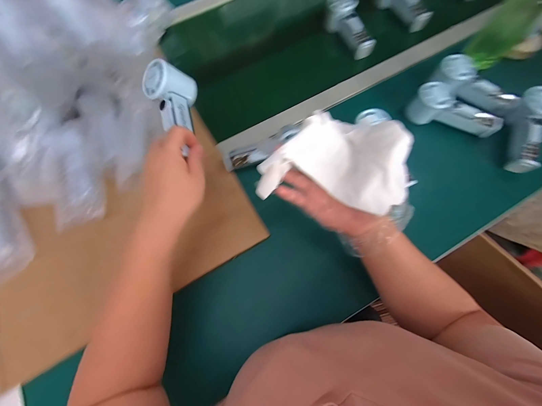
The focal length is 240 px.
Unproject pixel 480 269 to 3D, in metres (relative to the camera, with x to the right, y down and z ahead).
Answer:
(0.649, 0.208, 0.743)

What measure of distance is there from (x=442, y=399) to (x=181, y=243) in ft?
1.195

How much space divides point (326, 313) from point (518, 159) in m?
0.433

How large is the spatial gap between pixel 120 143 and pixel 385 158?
0.436m

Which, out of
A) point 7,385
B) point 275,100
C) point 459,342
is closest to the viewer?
point 459,342

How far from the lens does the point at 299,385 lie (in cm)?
22.6

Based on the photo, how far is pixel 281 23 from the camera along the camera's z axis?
1013mm

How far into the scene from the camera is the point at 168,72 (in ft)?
1.100

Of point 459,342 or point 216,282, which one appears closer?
point 459,342

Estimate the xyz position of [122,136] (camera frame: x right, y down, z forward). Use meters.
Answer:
(-0.270, -0.122, 0.436)

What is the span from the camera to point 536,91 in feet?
1.404

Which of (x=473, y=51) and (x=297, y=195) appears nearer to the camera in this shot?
(x=297, y=195)

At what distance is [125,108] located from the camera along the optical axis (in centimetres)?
44.0

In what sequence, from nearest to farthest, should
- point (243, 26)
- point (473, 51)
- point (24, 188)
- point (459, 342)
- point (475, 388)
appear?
point (475, 388) → point (459, 342) → point (24, 188) → point (473, 51) → point (243, 26)

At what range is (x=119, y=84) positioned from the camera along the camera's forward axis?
43.6cm

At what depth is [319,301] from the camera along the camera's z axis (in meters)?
0.391

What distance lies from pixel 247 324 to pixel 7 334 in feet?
1.225

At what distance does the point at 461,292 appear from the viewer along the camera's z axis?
34.0cm

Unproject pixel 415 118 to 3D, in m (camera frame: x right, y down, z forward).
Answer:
(0.289, -0.169, 0.478)

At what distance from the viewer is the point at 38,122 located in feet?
1.323

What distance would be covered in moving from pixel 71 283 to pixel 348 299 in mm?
496

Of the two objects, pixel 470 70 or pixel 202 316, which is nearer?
pixel 202 316

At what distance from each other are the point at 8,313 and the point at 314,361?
18.97 inches
